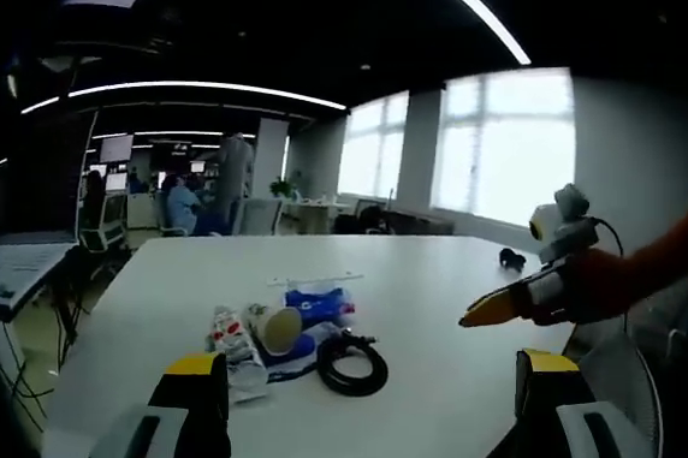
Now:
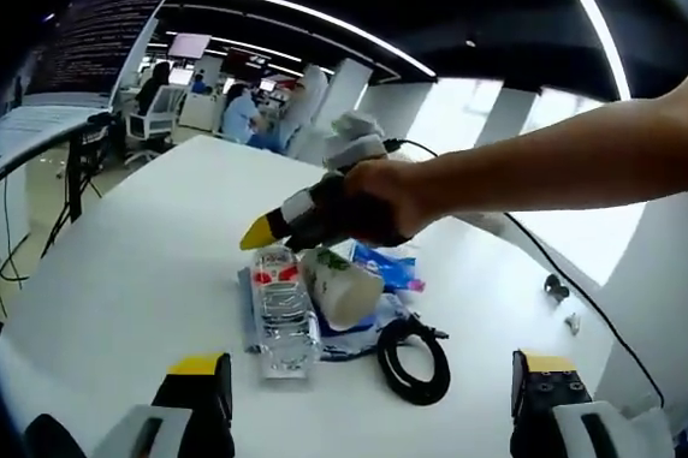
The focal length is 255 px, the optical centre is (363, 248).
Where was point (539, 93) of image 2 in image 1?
[444, 88]
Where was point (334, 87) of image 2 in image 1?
[259, 149]
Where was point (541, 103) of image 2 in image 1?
[449, 97]
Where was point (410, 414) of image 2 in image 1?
[356, 404]
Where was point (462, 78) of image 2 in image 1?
[371, 101]
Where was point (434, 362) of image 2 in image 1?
[371, 361]
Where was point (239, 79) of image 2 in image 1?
[170, 171]
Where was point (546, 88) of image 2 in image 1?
[449, 80]
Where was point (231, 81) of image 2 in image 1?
[163, 174]
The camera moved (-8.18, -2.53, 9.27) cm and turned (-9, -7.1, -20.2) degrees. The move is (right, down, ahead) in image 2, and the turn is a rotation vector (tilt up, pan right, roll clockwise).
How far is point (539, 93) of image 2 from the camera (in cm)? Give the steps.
Same point in image 1: (444, 88)
Lens distortion: too large to triangulate
Estimated depth ≈ 221.0 cm
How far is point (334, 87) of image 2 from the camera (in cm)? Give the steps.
Same point in image 1: (259, 149)
Lens distortion: too large to triangulate
Estimated depth ≈ 501.5 cm
